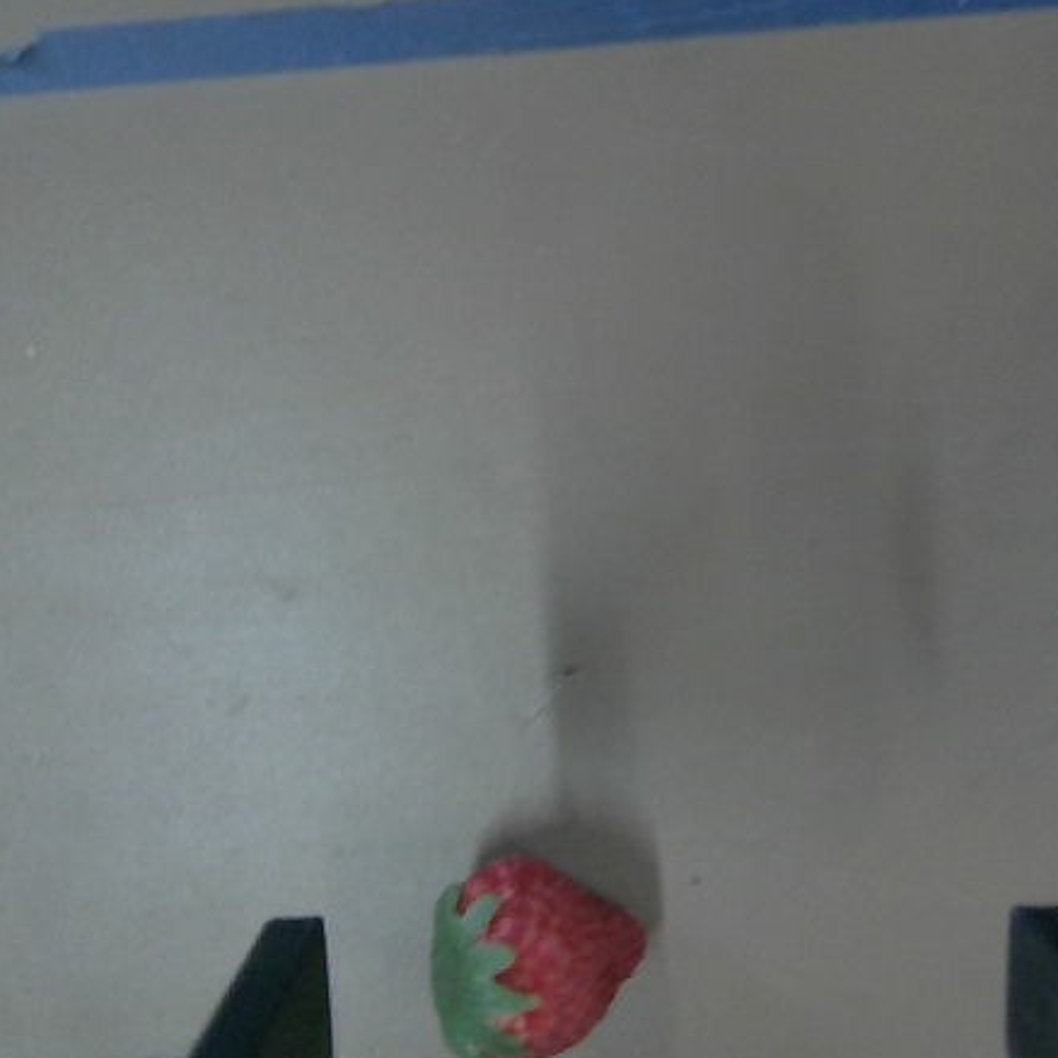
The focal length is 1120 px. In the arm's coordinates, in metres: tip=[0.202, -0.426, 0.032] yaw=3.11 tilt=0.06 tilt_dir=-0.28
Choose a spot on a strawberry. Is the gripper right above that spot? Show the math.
Strawberry: pixel (537, 957)
Going straight down, the gripper lands at: (660, 840)
Error right in the image ≈ -0.020 m
Error up in the image ≈ -0.011 m
Image right, in the arm's axes = (cos(yaw), sin(yaw)) = (cos(3.11), sin(3.11)) = (-1.000, 0.032)
Image up, in the arm's axes = (-sin(yaw), cos(yaw)) = (-0.032, -1.000)
Move = error right × image right + error up × image up = -0.020 × (-1.000, 0.032) + (-0.011) × (-0.032, -1.000) = (0.020, 0.010) m
Target = tip + move = (0.202, -0.426) + (0.020, 0.010) = (0.222, -0.416) m
Distance to move = √(0.020² + 0.010²) = 0.022 m
Lined up (within 0.02 m)? 0.022 ≥ 0.02, so no
